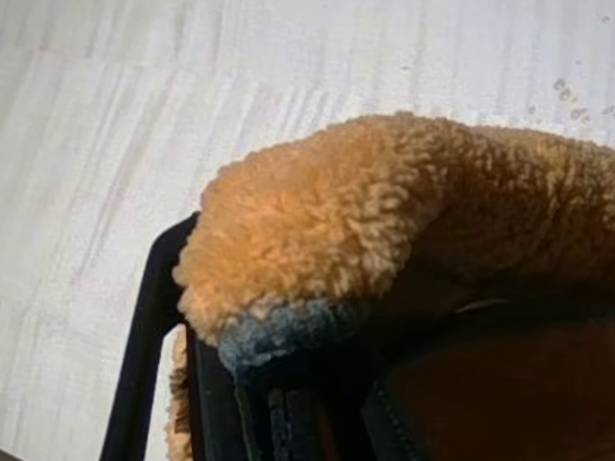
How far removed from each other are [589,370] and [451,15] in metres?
0.250

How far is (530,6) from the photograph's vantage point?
0.374 metres

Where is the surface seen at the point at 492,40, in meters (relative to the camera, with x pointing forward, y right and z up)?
(0.378, 0.067, 0.072)

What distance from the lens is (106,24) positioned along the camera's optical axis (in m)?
0.473

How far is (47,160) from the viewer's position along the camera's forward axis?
0.471 meters

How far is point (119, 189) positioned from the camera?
0.445m

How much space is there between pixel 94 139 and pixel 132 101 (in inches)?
1.07

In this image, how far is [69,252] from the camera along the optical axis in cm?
45.1

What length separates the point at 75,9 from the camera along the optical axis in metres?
0.485

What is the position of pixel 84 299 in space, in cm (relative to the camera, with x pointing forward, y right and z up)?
(44.0, -10.8, -3.3)

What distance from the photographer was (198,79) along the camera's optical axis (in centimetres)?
43.8

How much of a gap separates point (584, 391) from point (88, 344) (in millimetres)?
309

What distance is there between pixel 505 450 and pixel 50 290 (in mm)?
332

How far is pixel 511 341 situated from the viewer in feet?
0.511

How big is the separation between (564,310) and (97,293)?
30.9 centimetres

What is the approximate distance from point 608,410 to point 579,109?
0.692 ft

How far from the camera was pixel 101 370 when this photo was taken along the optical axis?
0.423m

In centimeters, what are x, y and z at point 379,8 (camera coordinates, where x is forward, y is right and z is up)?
(40.3, 2.7, 9.1)
